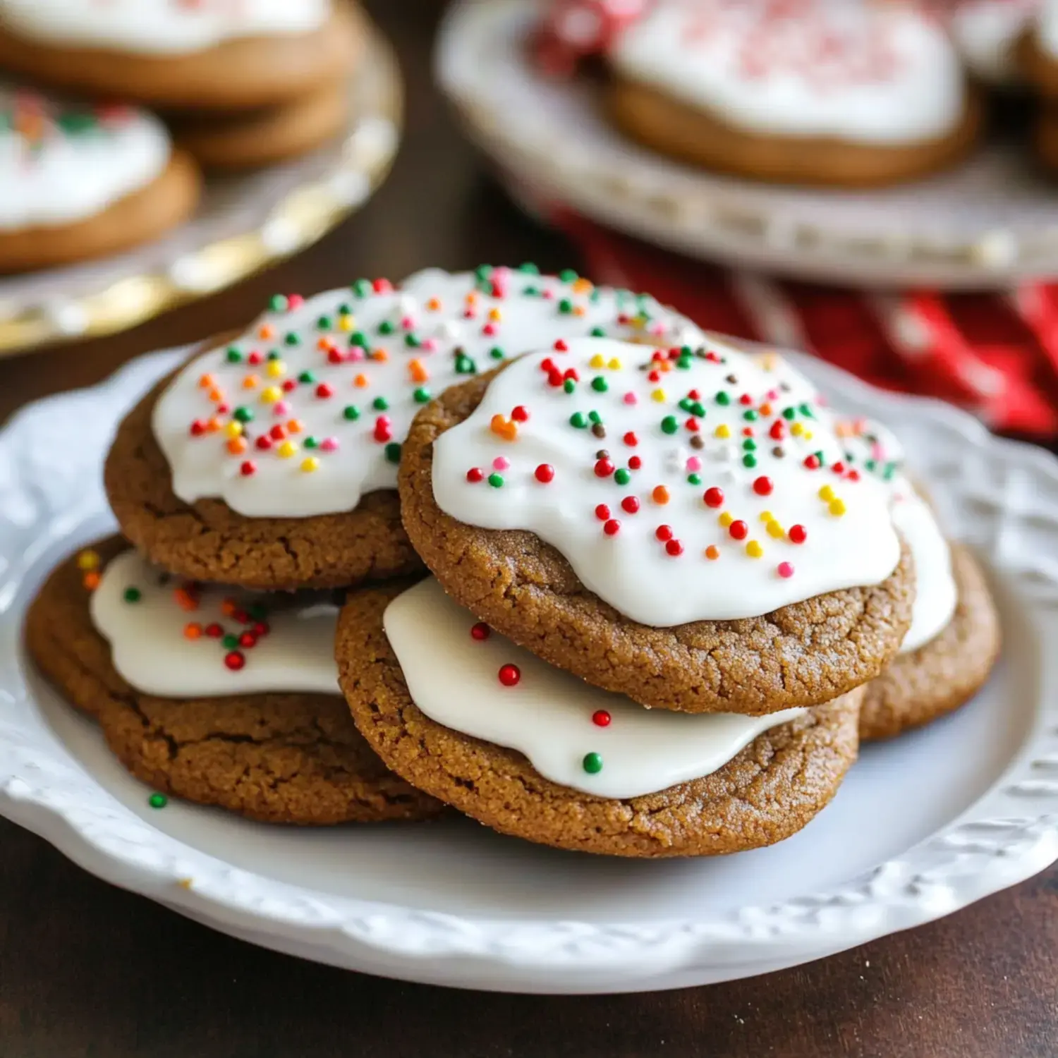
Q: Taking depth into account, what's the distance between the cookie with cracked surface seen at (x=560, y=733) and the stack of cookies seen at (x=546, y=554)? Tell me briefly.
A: 2.3 centimeters or so.
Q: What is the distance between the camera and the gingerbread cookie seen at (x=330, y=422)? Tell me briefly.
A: Somewhere near 28.3 centimeters.
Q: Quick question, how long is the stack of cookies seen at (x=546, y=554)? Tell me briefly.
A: Somewhere around 12.2 centimeters.
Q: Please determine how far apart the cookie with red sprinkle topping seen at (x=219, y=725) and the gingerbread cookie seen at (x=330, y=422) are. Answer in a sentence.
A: It comes to 4.4 centimeters.
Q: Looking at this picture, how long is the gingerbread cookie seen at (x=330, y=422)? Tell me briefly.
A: Best guess, 7.8 centimeters.
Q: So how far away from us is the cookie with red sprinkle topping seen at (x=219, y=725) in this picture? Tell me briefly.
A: Maybe 27.8 centimeters.
